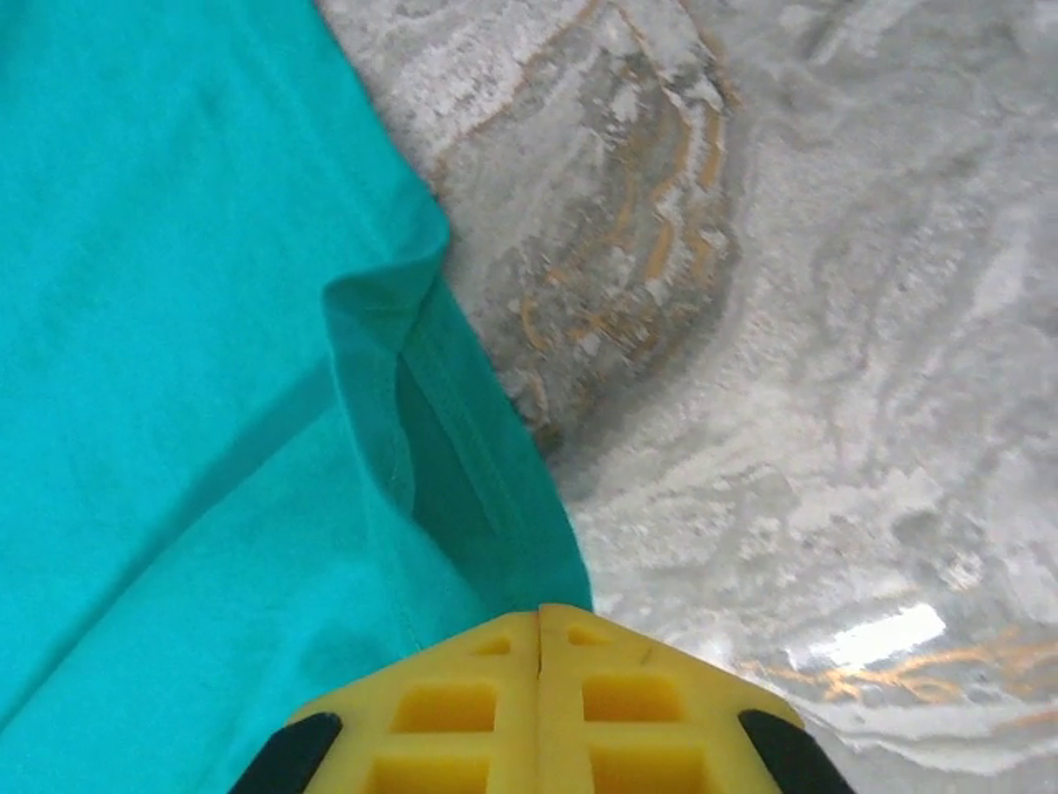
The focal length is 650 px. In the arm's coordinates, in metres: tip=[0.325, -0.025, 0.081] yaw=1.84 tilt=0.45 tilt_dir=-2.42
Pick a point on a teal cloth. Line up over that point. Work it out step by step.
Teal cloth: at (273, 478)
Going straight down, the gripper lands at: (593, 530)
Offset right in the image: about -0.087 m
Offset up in the image: about 0.012 m
Image right, in the arm's axes = (cos(yaw), sin(yaw)) = (cos(1.84), sin(1.84)) = (-0.266, 0.964)
Image up, in the arm's axes = (-sin(yaw), cos(yaw)) = (-0.964, -0.266)
Move = offset right * image right + offset up * image up = -0.087 * (-0.266, 0.964) + 0.012 * (-0.964, -0.266) = (0.012, -0.087) m
New position = tip + move = (0.325, -0.025) + (0.012, -0.087) = (0.337, -0.112) m
Distance to move = sqrt(0.012^2 + (-0.087)^2) = 0.088 m
Lined up already (within 0.02 m)? 0.088 >= 0.02, so no
